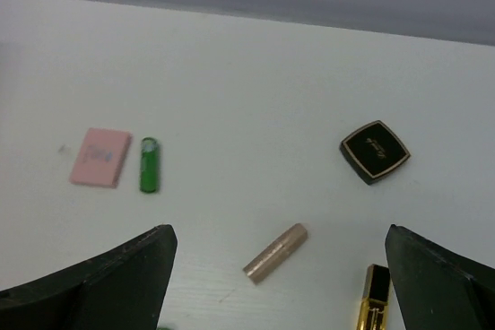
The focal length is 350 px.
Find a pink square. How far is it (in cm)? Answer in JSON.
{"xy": [100, 157], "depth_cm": 42.4}
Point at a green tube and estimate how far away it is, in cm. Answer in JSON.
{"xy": [149, 148], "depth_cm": 42.2}
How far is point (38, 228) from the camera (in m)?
0.394
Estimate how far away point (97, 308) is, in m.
0.088
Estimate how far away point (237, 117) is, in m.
0.457
